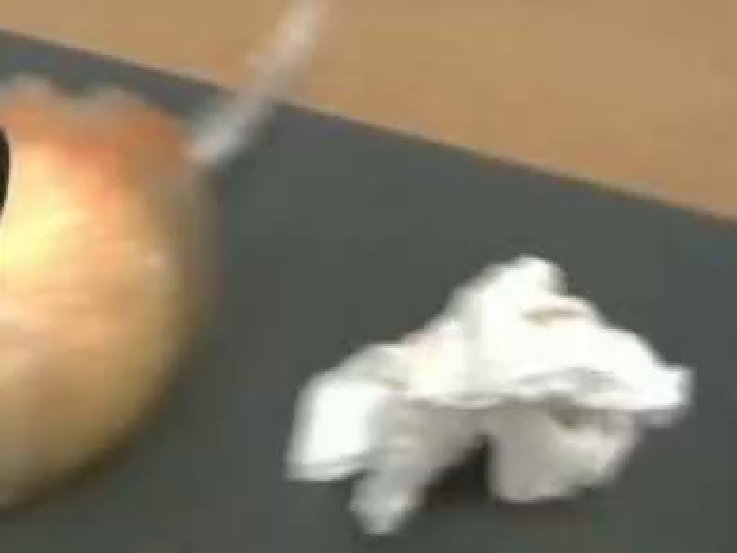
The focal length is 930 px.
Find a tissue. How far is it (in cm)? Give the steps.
Position in the image: (498, 390)
Opposite edges: (350, 499), (623, 327)
Apparent size = √((623 - 350)² + (499 - 327)²) = 323 px
Physical size ≈ 7.6 cm
Distance from the camera = focal length × physical size / apparent size = 930 × 7.6 / 323 = 21.9 cm
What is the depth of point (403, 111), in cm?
37.5
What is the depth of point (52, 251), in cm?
21.9
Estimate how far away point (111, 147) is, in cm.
23.9
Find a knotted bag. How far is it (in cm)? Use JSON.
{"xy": [71, 278], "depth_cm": 22.0}
